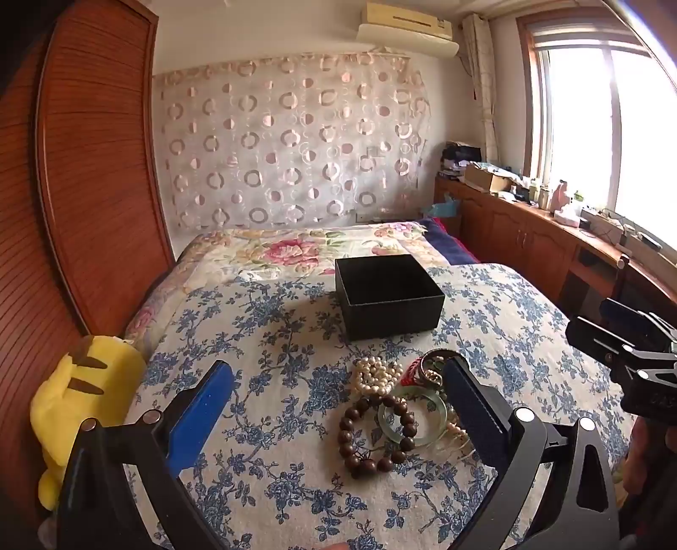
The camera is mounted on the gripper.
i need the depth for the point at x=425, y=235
142.9cm
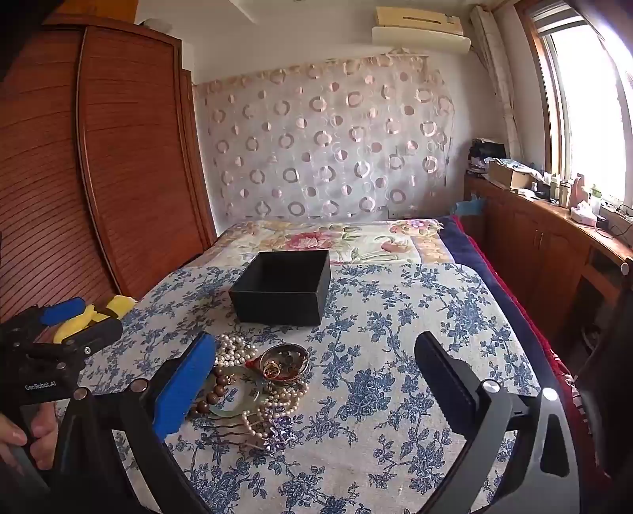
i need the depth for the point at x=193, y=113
184.1cm
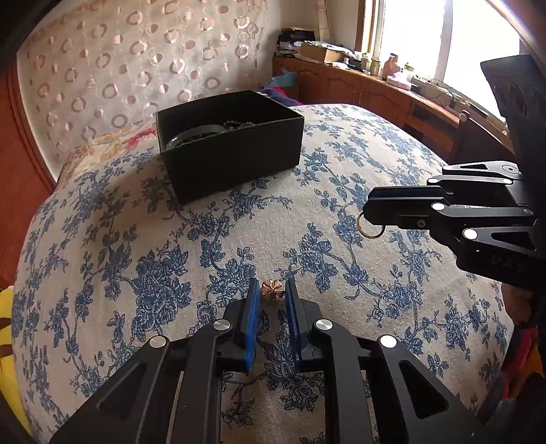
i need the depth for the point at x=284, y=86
150.6cm
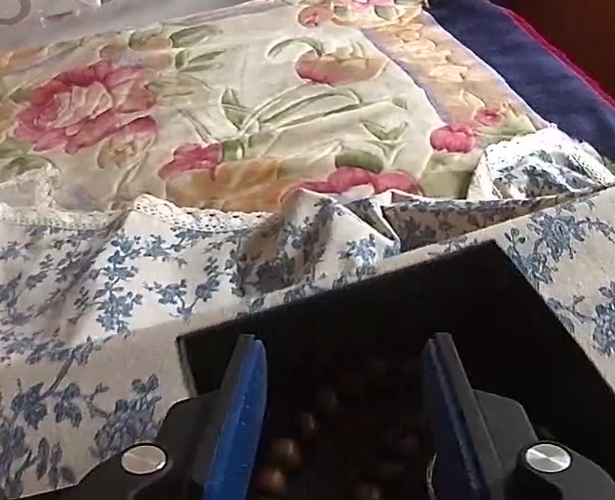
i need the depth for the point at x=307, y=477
20.6cm
